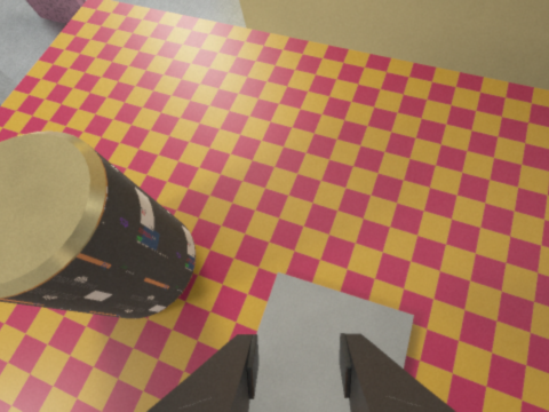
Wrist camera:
Prompt: Please determine how far apart the can at pixel (58, 231) and the tile at pixel (313, 345) are.
Response: roughly 145 millimetres

Prompt: What distance separates the tile at pixel (313, 345) from the camera?
Response: roughly 202 millimetres

Prompt: the depth at the can at pixel (58, 231)?
Response: roughly 135 millimetres

Prompt: Which is more close to camera, point (296, 160) or point (400, 329)?
Response: point (400, 329)

Prompt: For this image, is point (422, 268) less than 100 millimetres away from the camera? Return a boolean.
Response: false

Prompt: Camera distance of point (261, 390)?
Response: roughly 197 millimetres

Prompt: Determine the distance from point (400, 329) to point (261, 390).
Response: roughly 89 millimetres

Prompt: From this vantage point, how far off is point (18, 31)?
Response: roughly 1381 millimetres

